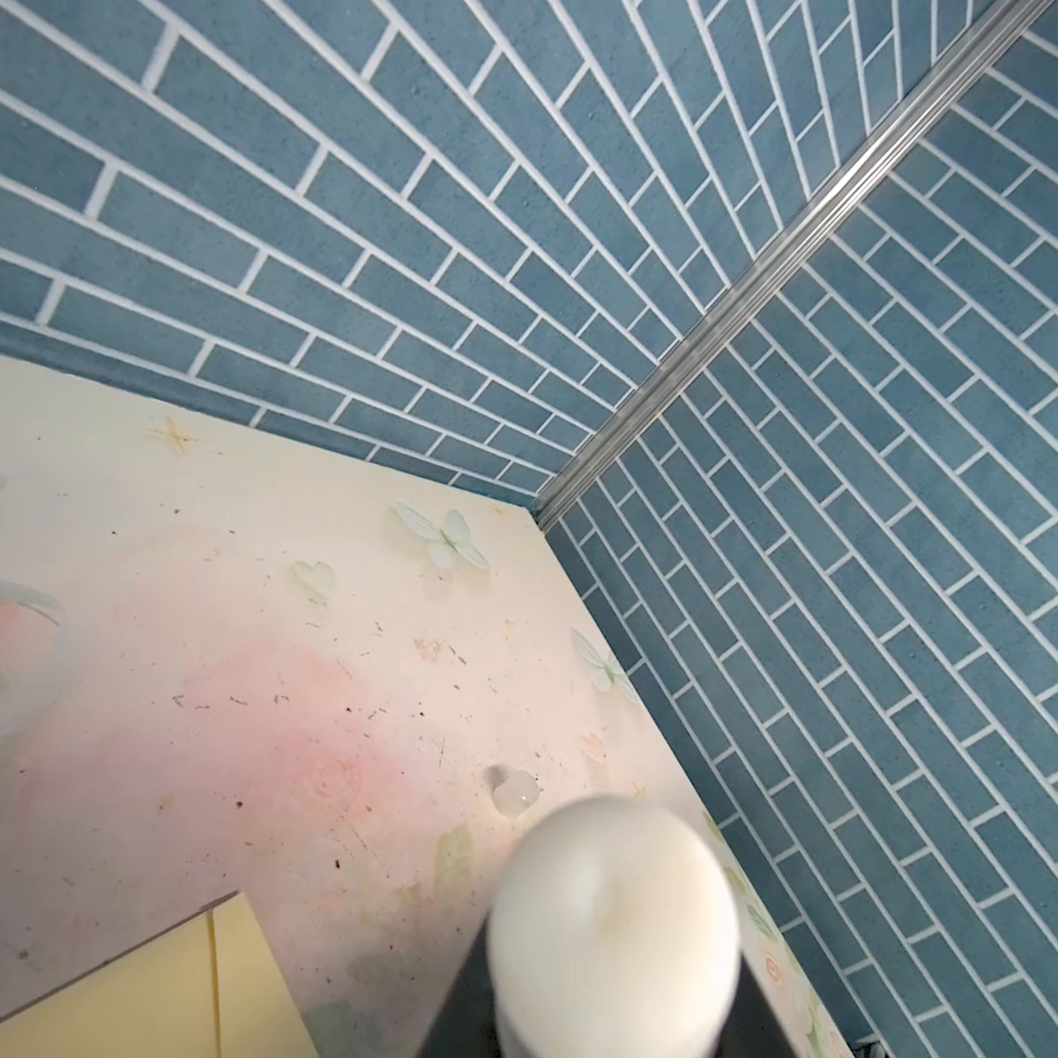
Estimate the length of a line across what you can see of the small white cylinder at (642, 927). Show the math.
True span ≈ 2.8 cm
Edges: (488, 927), (738, 927)
Span in pixels = 738 − 488 = 250 px
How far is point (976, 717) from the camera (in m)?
0.61
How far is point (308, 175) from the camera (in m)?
0.41
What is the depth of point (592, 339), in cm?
67.9
